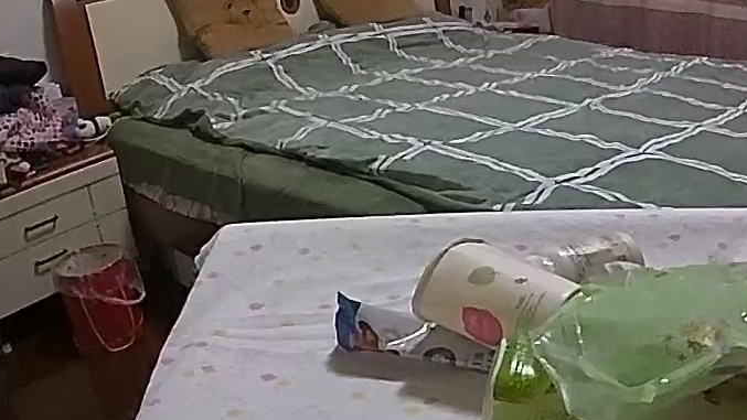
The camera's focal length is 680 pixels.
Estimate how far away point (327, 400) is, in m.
0.403
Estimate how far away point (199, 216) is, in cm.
174.3
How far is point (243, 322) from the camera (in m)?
0.481
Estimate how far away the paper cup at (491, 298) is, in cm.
40.5
